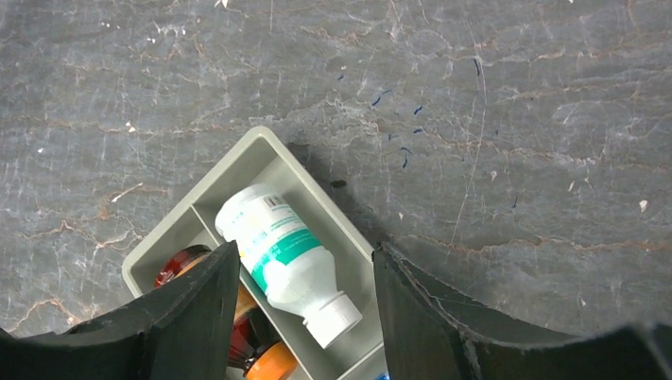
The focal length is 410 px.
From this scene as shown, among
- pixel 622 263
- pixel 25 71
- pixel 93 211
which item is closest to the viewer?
pixel 622 263

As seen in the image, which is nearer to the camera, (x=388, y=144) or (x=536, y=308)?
(x=536, y=308)

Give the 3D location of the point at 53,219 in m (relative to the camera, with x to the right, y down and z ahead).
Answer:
(-0.250, 0.026, 0.343)

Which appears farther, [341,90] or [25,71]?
[25,71]

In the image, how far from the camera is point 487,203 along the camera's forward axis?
241mm

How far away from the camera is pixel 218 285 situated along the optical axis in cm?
11.3

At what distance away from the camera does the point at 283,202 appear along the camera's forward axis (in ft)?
0.81

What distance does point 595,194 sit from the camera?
225 mm

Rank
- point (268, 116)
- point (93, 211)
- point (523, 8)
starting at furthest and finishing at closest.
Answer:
point (93, 211) > point (268, 116) > point (523, 8)

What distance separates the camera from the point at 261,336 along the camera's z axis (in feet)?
0.77

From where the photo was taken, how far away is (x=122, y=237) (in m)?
0.32

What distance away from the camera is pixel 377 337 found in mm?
243

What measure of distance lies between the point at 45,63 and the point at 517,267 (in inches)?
17.46

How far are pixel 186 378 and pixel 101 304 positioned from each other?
0.921ft

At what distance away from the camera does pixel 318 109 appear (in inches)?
11.17

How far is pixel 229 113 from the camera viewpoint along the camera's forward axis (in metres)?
0.30

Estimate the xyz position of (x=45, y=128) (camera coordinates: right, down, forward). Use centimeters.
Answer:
(-27.2, -5.8, 36.6)

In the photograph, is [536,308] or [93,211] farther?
[93,211]

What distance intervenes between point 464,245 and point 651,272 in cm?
8.9

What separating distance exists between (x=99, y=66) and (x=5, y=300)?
228mm

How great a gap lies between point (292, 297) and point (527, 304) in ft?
0.42

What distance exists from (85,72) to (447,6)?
12.40 inches

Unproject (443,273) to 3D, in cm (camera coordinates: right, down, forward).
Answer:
(6.3, 4.9, 24.1)
